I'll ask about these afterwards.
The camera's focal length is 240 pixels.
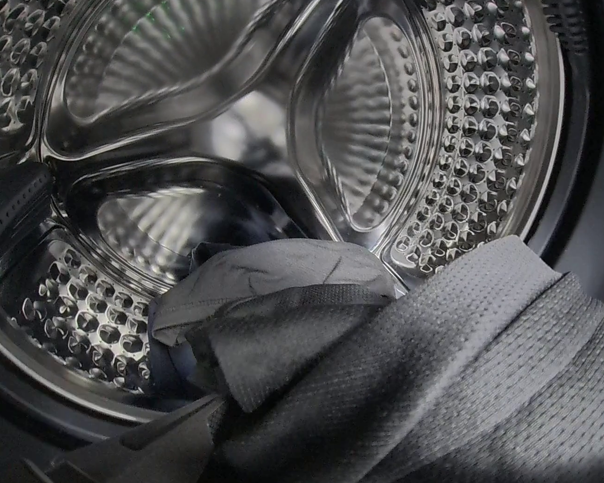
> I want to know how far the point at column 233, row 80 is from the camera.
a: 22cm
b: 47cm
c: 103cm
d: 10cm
a
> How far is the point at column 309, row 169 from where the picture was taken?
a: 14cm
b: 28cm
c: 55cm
b
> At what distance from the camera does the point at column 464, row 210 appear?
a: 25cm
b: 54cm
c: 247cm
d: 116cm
a
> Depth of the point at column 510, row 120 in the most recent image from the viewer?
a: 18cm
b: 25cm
a
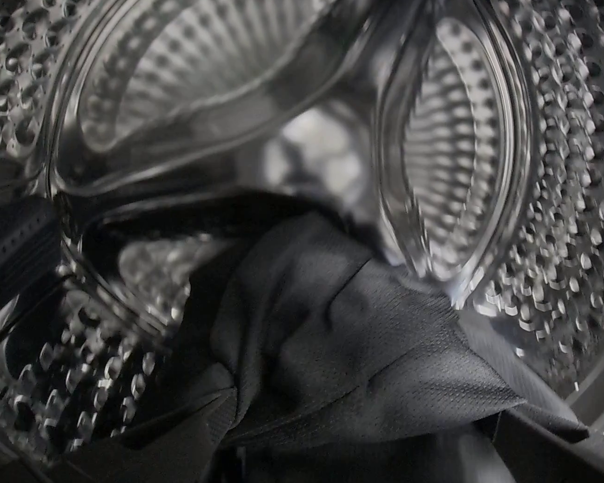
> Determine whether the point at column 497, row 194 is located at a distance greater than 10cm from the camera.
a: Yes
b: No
a
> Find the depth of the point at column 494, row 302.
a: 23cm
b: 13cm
a
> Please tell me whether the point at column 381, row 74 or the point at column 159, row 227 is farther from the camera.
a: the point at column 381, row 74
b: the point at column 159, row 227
b
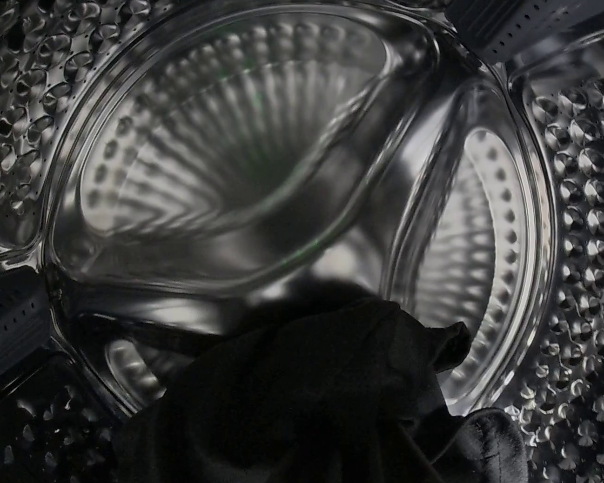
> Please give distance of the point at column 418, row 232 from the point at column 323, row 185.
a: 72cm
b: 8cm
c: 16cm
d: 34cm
b
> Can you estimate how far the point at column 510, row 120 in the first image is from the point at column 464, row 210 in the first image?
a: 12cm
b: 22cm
a
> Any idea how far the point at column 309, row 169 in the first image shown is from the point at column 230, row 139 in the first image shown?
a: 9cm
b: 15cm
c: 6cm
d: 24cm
a
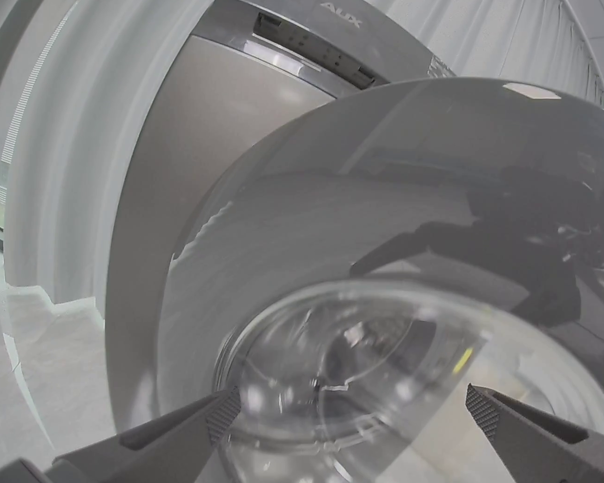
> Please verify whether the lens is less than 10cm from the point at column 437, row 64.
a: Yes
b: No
b
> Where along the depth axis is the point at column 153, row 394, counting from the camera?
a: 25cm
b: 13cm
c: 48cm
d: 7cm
a
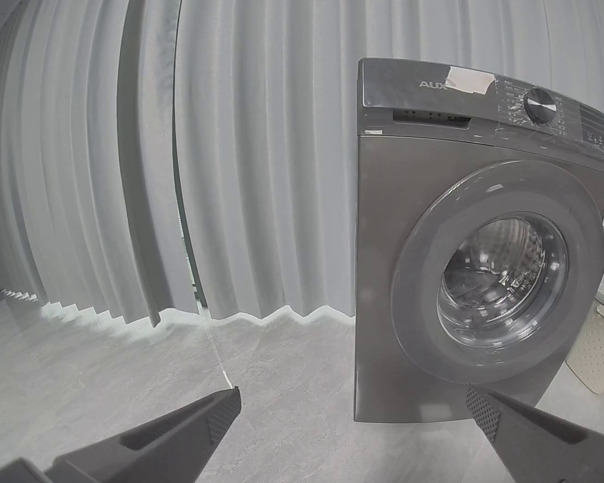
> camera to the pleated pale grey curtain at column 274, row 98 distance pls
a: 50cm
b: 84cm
b
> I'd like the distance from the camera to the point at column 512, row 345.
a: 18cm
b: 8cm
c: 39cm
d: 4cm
c
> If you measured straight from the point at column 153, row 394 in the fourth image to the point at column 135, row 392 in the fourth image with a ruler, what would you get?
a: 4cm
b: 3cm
b
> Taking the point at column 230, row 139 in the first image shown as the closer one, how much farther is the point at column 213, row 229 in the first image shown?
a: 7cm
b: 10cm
a
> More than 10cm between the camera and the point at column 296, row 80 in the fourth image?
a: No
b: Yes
b
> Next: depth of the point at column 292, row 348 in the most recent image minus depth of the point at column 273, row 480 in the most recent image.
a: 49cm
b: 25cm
a
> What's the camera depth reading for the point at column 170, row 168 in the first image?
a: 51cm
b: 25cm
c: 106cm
b
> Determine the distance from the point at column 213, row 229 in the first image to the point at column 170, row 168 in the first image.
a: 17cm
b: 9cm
b
